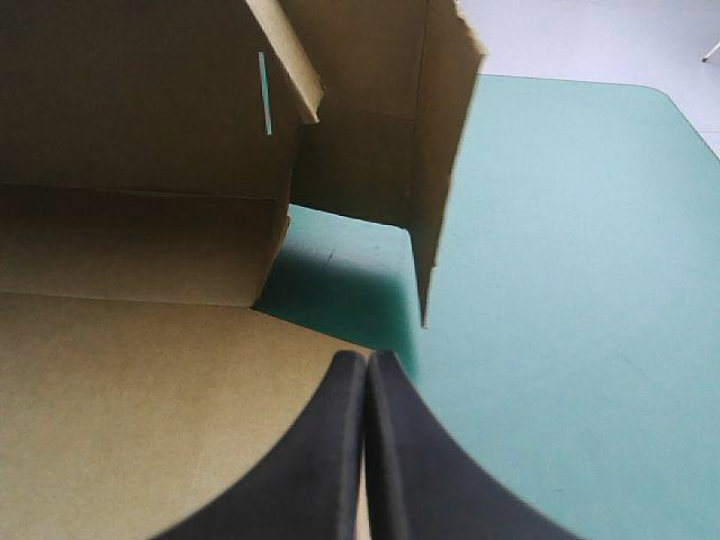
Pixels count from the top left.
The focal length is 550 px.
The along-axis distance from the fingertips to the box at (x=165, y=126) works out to 278 mm.
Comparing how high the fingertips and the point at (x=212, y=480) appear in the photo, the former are higher.
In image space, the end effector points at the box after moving up.
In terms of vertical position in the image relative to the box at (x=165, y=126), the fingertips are further down.
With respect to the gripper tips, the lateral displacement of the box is 133 mm to the left.
